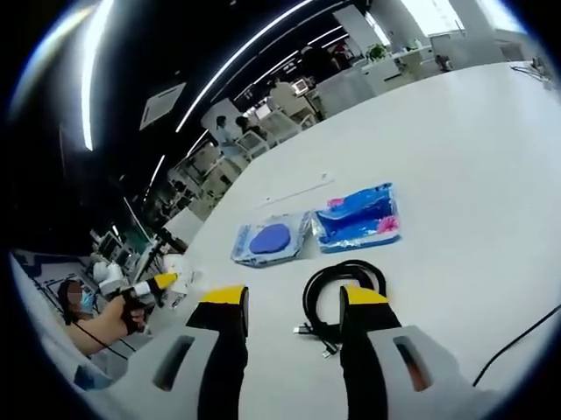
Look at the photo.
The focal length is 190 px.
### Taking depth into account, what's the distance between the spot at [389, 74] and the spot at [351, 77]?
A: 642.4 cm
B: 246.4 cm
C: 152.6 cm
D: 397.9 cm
D: 397.9 cm

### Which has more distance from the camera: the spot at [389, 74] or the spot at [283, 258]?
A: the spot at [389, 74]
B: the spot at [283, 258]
A: the spot at [389, 74]

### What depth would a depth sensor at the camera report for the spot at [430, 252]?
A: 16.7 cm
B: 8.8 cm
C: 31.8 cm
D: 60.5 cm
A: 16.7 cm

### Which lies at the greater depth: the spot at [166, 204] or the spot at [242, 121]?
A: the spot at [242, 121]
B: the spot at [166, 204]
B: the spot at [166, 204]

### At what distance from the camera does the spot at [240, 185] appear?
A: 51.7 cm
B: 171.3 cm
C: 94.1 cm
C: 94.1 cm

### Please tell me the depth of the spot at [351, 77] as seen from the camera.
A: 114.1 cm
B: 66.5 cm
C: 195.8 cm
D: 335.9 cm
A: 114.1 cm

